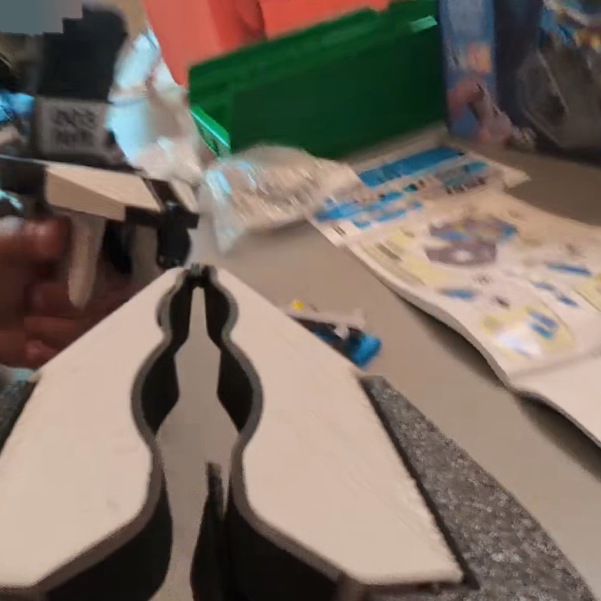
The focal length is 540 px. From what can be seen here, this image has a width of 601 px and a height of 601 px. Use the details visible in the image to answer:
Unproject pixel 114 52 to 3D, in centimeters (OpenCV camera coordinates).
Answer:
(-10.1, -13.3, 28.4)

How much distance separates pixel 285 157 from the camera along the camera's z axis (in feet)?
1.629

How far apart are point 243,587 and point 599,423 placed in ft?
0.719

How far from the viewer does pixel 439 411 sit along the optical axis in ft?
0.938

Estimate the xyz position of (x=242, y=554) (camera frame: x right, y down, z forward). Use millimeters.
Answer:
(-8, 35, 73)

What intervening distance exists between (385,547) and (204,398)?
25.8 cm

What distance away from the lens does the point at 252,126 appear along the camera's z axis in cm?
53.7

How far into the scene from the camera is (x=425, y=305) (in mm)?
346

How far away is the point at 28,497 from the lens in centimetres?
6.7

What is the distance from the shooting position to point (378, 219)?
0.467 metres

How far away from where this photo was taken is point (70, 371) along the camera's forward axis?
0.090 meters

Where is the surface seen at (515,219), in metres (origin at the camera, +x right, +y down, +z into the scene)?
(0.147, -0.057, 0.425)

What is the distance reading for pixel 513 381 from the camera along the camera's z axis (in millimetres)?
290

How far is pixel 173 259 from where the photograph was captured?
0.184 metres
